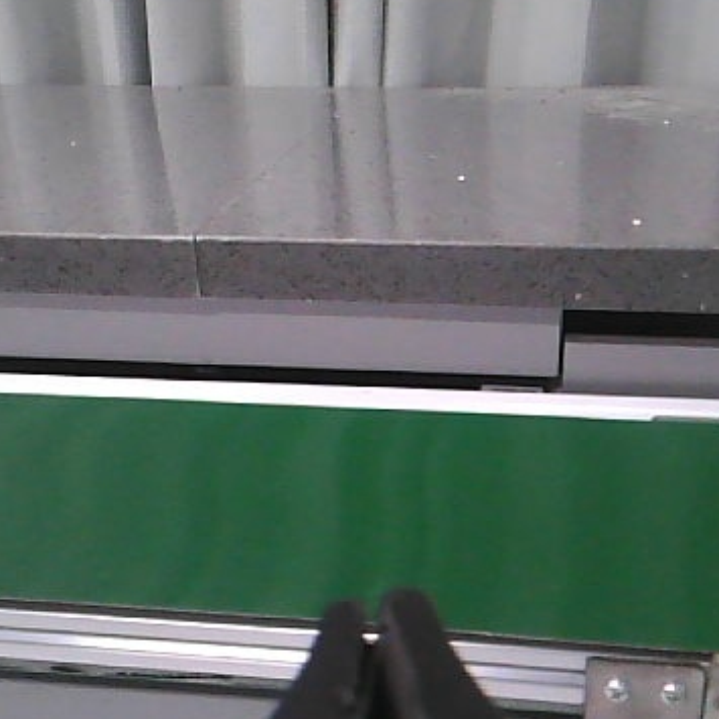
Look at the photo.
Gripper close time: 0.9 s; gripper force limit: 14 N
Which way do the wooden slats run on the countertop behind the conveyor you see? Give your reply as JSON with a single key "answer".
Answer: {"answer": "The countertop has no wooden slats; it is a smooth, speckled stone-like surface."}
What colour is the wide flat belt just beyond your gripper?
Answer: Dark green
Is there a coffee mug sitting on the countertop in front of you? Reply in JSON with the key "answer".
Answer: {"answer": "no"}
What left-right shift would put the TCP in line with the bolted bracket seen at <647, 715>? Answer in mm.
Answer: 79 millimeters to the right
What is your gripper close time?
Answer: 0.9 s
What is the remaining forward travel for the fingers to reach the bolted bracket seen at <647, 715>? Answer in mm.
Answer: 149 millimeters
